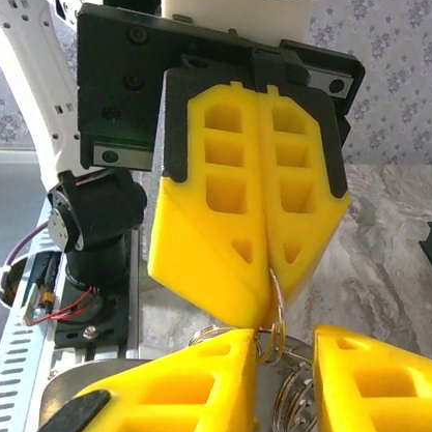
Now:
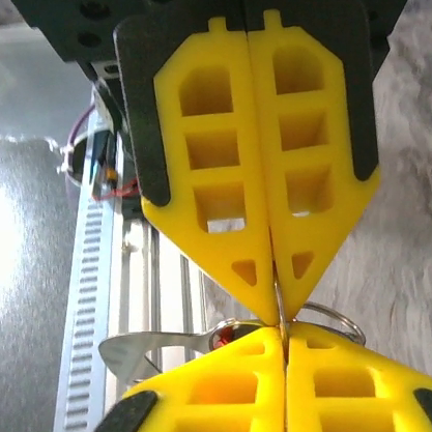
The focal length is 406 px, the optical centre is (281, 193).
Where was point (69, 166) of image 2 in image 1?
[2, 287]
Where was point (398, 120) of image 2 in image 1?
[340, 253]
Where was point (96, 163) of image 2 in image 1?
[33, 284]
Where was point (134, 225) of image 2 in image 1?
[66, 353]
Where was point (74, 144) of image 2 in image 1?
[11, 264]
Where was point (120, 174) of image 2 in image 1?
[58, 297]
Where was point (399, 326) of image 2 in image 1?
out of view
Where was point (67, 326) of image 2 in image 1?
out of view
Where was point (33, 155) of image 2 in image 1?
out of view
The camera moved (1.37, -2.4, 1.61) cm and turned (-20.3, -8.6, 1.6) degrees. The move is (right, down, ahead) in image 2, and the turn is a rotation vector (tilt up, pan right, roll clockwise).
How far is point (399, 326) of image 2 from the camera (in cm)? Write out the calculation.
Same point in image 1: out of view, so can't triangulate
Depth ≈ 39.0 cm
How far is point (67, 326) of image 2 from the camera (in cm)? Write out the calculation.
Same point in image 1: out of view, so can't triangulate
Depth ≈ 37.8 cm
